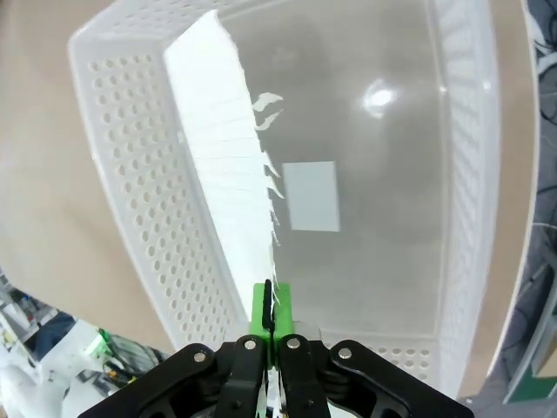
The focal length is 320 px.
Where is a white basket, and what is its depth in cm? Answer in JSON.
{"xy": [148, 173], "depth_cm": 20.7}
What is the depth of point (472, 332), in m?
0.127
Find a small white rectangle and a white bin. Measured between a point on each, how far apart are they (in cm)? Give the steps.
Small white rectangle: pixel (310, 182), depth ≈ 20.7 cm
White bin: pixel (385, 83), depth ≈ 15.9 cm
Offset in the image plane ≈ 6.5 cm
Depth offset = 20.7 - 15.9 = 4.8 cm
Distance = √(offset in the image plane² + depth offset²) = √(6.5² + 4.8²) = 8.1 cm
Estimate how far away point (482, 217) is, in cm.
10.7
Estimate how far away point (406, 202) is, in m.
0.187
